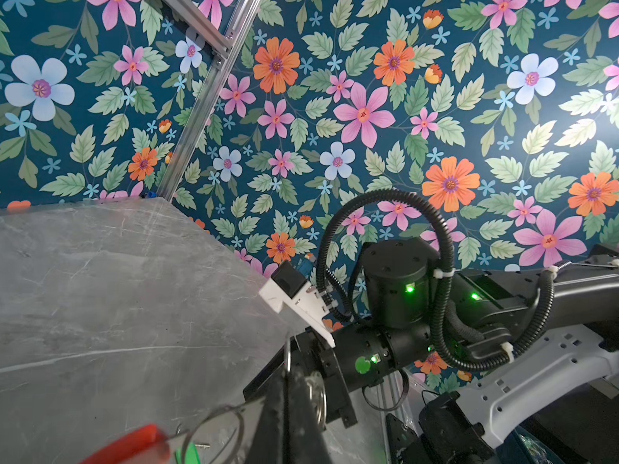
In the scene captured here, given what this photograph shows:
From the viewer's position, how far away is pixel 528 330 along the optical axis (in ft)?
0.841

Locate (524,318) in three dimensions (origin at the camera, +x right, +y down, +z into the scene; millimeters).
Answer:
(199, 76, 259)

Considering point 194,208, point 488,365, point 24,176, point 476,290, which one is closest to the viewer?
point 488,365

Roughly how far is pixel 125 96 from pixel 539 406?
80.7 centimetres

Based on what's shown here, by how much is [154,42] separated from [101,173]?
26.8cm

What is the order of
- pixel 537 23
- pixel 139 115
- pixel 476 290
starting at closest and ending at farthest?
pixel 476 290
pixel 139 115
pixel 537 23

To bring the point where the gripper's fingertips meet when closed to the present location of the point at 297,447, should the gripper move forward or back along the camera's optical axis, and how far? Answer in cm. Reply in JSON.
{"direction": "back", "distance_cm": 3.2}

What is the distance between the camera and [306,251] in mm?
732

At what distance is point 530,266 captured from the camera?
66.1cm

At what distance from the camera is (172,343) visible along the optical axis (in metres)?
0.366

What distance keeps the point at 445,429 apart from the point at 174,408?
1.265ft

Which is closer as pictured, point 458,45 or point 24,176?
point 24,176

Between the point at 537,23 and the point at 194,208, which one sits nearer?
the point at 537,23

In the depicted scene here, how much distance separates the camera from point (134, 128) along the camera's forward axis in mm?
537

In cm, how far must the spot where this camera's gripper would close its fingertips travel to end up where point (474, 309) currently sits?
23.9

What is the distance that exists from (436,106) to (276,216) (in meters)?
0.460

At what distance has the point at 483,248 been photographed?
0.669m

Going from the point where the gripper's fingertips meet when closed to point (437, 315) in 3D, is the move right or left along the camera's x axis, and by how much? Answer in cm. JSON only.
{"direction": "right", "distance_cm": 12.2}

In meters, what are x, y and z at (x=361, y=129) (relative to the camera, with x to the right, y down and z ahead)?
(0.123, -0.235, 0.652)

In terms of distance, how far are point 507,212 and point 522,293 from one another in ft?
1.483

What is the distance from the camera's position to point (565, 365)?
0.359 m

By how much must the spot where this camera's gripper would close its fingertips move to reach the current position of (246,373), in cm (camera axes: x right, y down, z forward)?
(-9.5, 16.0, 31.3)

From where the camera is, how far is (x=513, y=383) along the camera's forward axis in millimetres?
382

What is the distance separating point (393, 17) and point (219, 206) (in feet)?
1.981

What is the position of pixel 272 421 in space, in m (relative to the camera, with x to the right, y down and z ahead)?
(-0.010, 0.047, 0.067)

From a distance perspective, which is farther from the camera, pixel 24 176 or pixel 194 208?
pixel 194 208

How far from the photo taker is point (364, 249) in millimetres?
275
